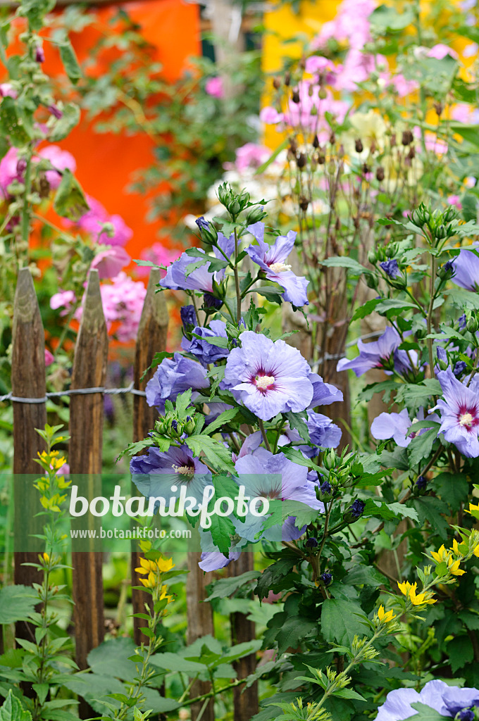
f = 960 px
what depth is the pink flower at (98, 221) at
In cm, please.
Seen from the camera, the pink flower at (98, 221) lies at a depth of 182.3 cm.
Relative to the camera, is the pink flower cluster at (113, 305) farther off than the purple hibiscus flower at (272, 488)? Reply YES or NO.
YES.
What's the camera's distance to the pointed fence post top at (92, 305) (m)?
From where the picture was taken, the pointed fence post top at (92, 305) is about 1.561 m away.
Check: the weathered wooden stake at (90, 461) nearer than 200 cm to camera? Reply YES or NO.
YES.
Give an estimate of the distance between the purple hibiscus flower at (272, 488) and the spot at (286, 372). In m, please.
A straight line from the purple hibiscus flower at (272, 488) to the spot at (286, 372) would be 0.147 m long.
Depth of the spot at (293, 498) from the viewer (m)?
Along the camera's viewing axis, the spot at (293, 498) is 1.198 m out.
